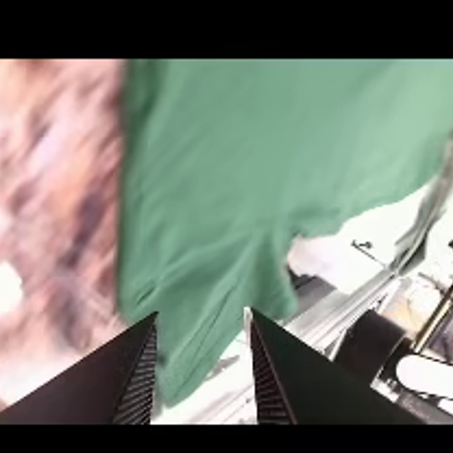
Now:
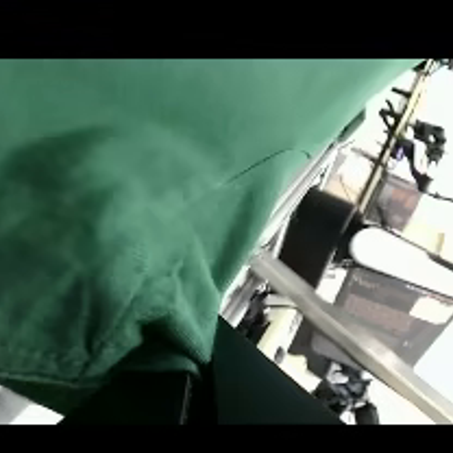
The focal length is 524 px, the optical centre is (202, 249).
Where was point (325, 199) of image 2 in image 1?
[381, 323]
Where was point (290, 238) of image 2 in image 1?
[344, 349]
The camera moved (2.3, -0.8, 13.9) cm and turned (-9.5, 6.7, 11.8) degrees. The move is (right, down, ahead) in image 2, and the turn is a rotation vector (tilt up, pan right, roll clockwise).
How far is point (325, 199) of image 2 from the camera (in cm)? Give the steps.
Same point in image 1: (381, 323)
Lens distortion: small
With the camera's turn undone = (381, 323) rotated by (9.5, -6.7, -11.8) degrees = (317, 205)
Parallax in x = 317 - 325 = -8 px, too small to triangulate
Estimated depth ≈ 71.0 cm
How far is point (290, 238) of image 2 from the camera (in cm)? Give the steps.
Same point in image 1: (344, 349)
Lens distortion: small
With the camera's turn undone = (344, 349) rotated by (9.5, -6.7, -11.8) degrees = (287, 236)
Parallax in x = 287 - 290 = -3 px, too small to triangulate
Estimated depth ≈ 73.2 cm
